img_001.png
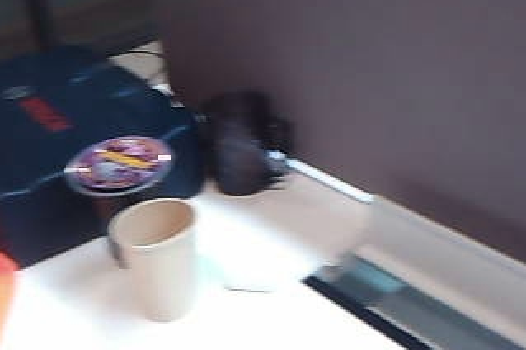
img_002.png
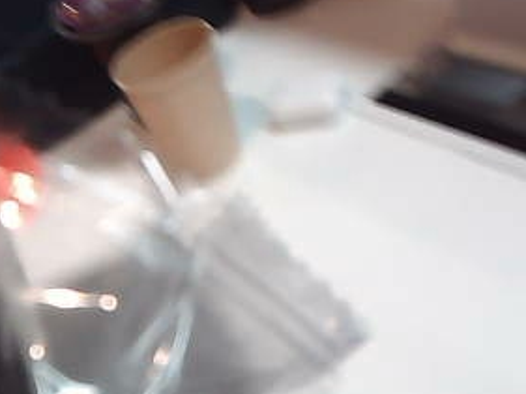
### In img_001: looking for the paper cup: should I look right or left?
left

